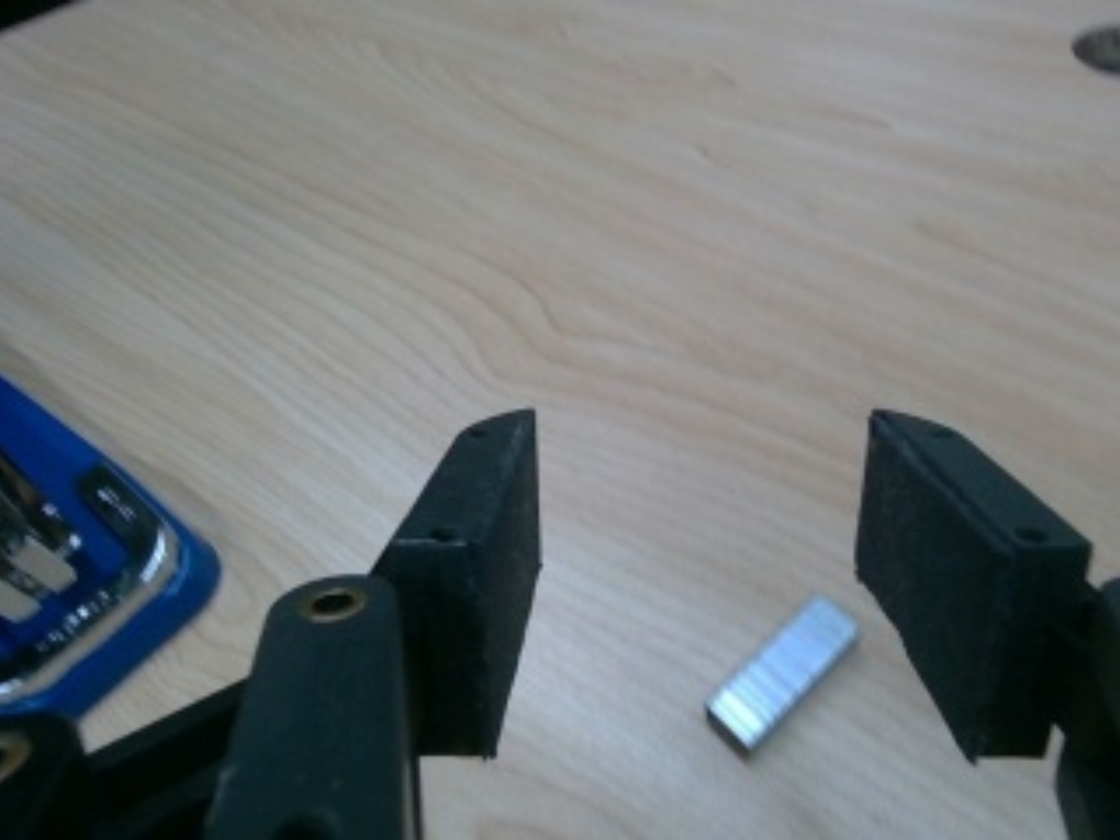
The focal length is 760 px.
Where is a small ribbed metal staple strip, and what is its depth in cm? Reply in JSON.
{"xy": [782, 673], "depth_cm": 15.8}
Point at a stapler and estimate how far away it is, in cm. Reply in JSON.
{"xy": [15, 540], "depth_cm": 17.0}
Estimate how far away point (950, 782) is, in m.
0.148
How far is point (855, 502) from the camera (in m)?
0.191
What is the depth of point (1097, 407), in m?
0.203
